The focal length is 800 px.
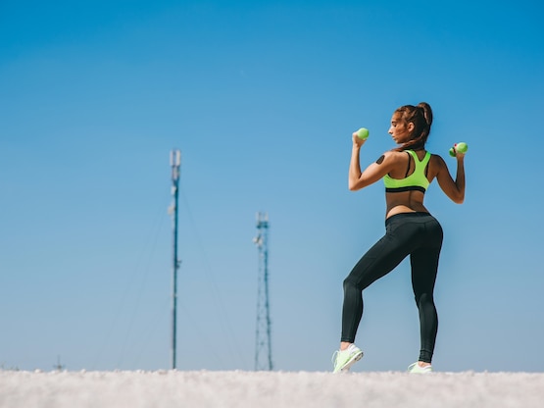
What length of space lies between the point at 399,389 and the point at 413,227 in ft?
8.36

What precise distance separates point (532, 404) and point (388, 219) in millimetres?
2916

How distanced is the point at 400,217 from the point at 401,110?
107 centimetres

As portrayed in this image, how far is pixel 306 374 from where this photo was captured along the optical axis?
4.92 meters

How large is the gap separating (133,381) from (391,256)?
9.07 ft

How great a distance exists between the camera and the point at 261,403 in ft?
12.7

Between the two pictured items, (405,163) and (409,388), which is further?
(405,163)

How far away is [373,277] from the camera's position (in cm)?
651

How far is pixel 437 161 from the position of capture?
7079 millimetres

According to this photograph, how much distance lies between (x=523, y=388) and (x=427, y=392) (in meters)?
0.64

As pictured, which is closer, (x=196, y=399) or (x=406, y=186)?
(x=196, y=399)

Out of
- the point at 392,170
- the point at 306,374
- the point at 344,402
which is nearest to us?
the point at 344,402

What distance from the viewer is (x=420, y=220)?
261 inches

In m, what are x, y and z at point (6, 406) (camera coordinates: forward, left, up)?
(3.91, 1.30, -0.99)

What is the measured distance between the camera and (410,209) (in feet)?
22.2

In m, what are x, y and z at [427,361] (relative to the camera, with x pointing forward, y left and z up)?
(6.64, -1.29, -1.30)

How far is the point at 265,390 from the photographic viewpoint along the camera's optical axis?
161 inches

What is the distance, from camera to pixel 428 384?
4364 mm

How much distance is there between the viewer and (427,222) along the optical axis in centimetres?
665

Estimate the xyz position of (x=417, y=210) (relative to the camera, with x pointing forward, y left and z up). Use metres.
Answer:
(6.77, -1.23, -0.05)

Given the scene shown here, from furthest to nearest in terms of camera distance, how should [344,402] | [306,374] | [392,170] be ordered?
[392,170] → [306,374] → [344,402]

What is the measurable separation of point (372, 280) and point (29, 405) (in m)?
3.34
